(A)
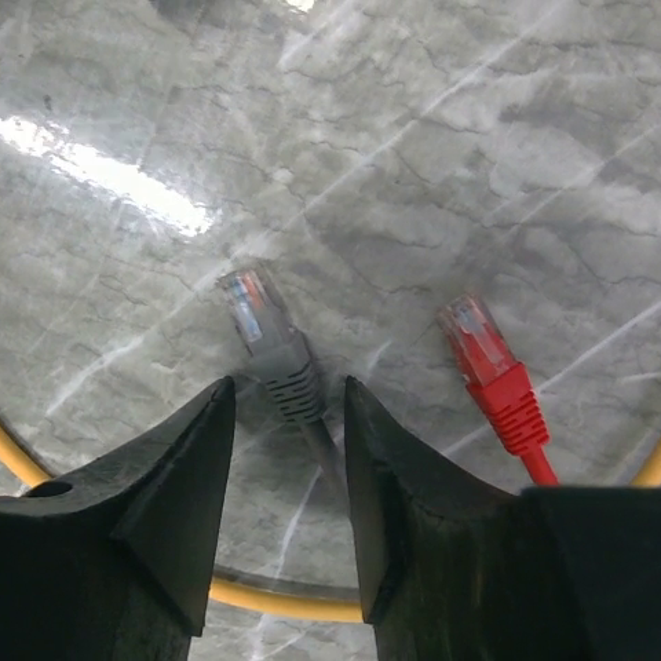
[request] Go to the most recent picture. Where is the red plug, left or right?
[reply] Right.
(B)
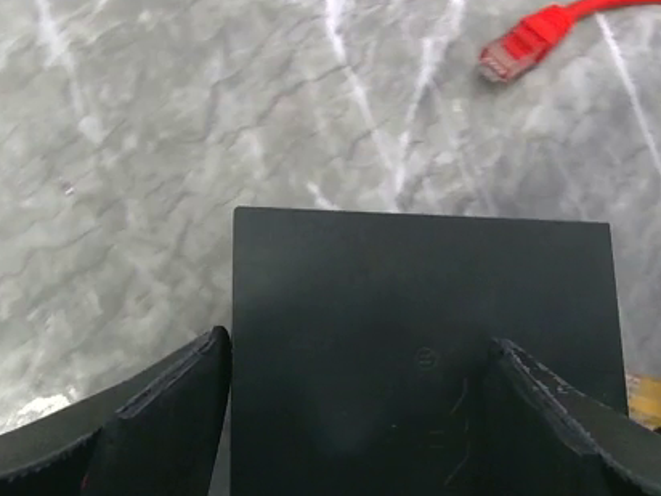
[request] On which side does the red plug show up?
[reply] Right.
